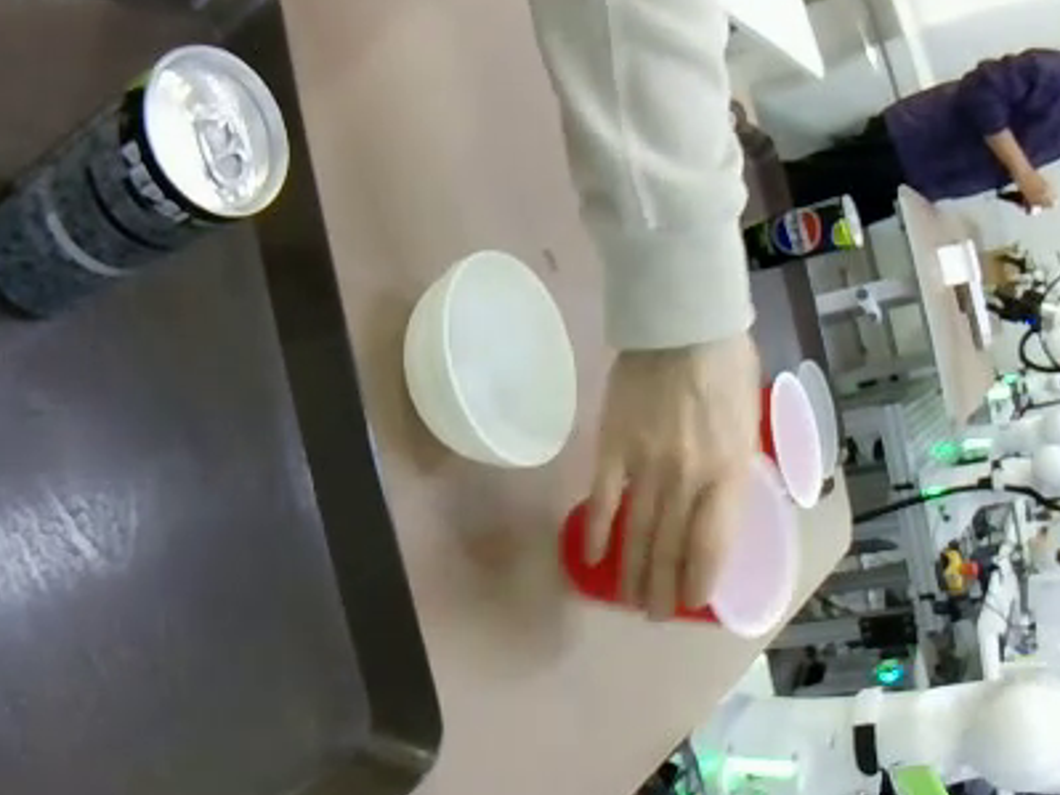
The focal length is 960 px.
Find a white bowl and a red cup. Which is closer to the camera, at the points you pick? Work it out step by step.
White bowl: pixel (487, 352), depth ≈ 47.5 cm
Red cup: pixel (787, 416), depth ≈ 66.2 cm
Depths: 47.5 < 66.2
Answer: white bowl
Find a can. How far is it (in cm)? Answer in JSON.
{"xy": [181, 158], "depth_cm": 23.2}
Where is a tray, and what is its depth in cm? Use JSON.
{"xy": [75, 628], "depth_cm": 29.9}
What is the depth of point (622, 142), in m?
0.417
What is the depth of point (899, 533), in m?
2.931
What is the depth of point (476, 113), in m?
0.580
